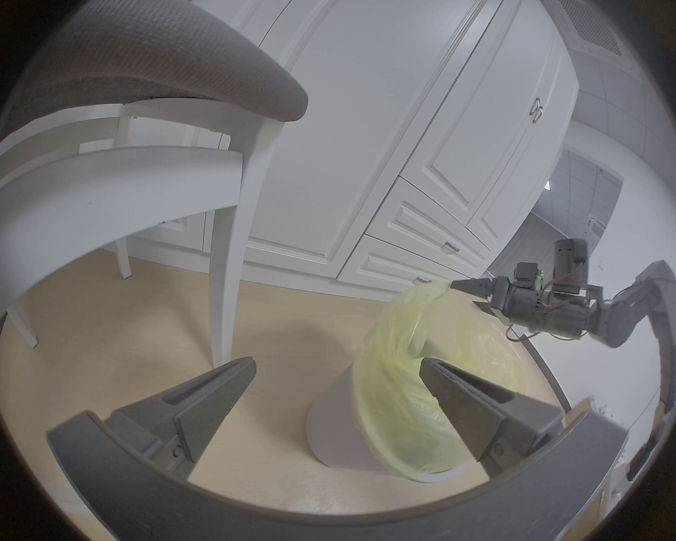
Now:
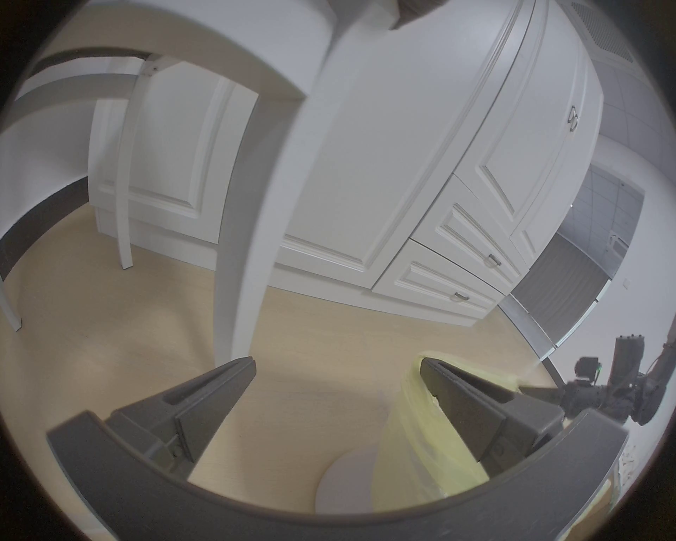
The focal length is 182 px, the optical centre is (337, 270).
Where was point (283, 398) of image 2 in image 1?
[264, 369]
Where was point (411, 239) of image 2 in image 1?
[366, 234]
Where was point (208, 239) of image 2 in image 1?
[194, 247]
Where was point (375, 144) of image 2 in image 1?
[324, 159]
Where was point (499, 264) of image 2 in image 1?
[457, 250]
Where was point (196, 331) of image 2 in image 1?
[192, 323]
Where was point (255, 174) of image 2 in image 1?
[223, 238]
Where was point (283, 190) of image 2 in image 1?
[237, 242]
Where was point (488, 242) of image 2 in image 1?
[443, 231]
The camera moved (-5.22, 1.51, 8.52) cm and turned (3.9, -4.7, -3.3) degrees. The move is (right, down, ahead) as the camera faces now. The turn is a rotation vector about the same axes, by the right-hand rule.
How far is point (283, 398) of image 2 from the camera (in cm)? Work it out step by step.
In image 1: (264, 369)
Lens distortion: too large to triangulate
Estimated depth ≈ 26.0 cm
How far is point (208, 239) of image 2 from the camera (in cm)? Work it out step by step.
In image 1: (194, 247)
Lens distortion: too large to triangulate
Estimated depth ≈ 33.8 cm
